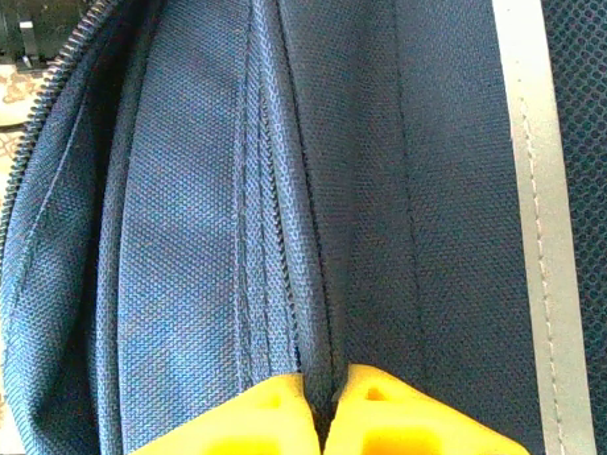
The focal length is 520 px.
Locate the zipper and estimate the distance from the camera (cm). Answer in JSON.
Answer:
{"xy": [330, 379], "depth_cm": 8.5}

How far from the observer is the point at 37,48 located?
292 millimetres

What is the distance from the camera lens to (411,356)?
0.114 metres

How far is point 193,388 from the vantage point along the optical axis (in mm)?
116

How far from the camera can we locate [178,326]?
11.6 centimetres

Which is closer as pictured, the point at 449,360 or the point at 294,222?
the point at 294,222

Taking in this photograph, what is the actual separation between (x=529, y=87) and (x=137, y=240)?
92 mm

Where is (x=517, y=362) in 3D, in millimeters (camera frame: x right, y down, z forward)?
(45, 28, 108)

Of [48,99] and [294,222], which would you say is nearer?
[294,222]

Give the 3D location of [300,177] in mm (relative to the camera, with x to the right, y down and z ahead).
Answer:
(-1, -9, 87)

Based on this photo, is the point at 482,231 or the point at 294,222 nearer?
the point at 294,222

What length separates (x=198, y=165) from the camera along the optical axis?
0.387 ft

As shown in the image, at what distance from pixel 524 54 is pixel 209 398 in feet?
0.329

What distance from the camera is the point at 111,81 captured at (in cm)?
12.6

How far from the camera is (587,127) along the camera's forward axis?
10.4 cm

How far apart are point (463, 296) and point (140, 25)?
0.104 m

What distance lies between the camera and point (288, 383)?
0.086 metres

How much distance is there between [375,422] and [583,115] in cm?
7.6
